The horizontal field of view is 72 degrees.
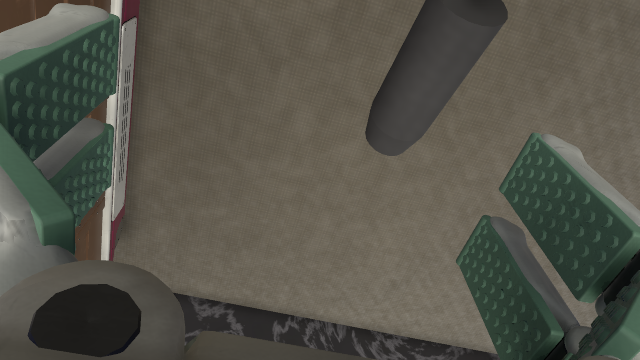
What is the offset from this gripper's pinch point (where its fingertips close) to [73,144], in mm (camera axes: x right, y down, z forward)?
(-59, -2, -21)

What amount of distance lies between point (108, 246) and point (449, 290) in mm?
911

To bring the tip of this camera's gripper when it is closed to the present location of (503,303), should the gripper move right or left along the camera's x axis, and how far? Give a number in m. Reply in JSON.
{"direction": "right", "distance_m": 0.051}

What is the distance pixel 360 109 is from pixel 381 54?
0.127 meters

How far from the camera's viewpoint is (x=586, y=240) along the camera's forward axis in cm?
9.8

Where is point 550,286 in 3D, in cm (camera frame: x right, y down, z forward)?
(6.1, 2.8, 11.7)

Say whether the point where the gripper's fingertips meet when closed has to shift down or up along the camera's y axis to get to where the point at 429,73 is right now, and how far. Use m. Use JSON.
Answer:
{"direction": "up", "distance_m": 0.044}

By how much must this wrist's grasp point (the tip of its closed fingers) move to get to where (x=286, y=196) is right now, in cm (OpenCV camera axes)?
(-8.2, 4.7, 97.2)

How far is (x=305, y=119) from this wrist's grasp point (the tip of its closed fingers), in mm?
873

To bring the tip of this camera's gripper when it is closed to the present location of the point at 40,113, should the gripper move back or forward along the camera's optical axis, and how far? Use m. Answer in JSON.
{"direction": "back", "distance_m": 0.047}

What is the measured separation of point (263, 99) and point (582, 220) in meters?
0.903

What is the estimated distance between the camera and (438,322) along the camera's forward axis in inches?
53.20

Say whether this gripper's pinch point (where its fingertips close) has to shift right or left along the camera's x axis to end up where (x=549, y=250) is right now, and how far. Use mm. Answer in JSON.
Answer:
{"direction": "right", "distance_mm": 57}

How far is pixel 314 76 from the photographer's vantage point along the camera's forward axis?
0.939 m

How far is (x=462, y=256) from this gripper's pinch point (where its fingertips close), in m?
0.060

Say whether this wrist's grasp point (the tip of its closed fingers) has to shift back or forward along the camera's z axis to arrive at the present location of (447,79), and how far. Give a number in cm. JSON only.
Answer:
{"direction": "forward", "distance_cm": 8.3}

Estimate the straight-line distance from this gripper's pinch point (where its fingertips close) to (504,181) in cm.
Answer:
5.7

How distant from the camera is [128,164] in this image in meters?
1.048

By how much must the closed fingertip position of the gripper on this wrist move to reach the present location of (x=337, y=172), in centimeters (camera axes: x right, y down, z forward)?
(4.3, -1.2, 93.6)

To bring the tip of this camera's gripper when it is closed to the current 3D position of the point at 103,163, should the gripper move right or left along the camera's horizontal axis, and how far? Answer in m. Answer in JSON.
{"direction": "left", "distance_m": 0.058}
